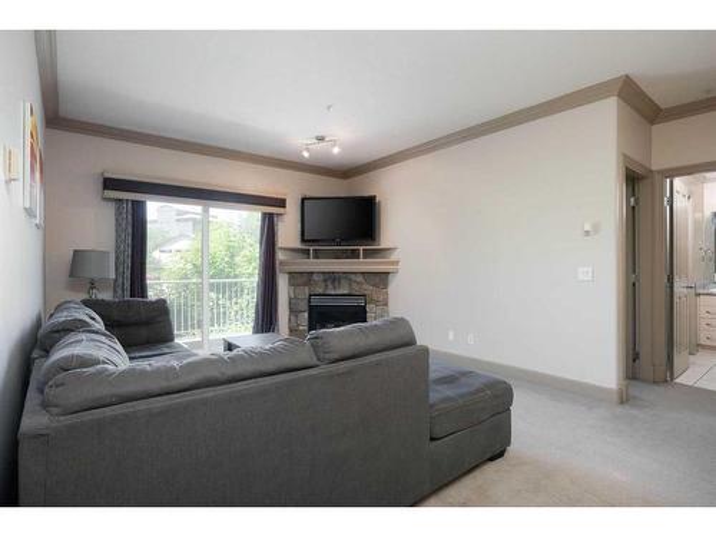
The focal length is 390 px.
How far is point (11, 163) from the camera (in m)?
1.51
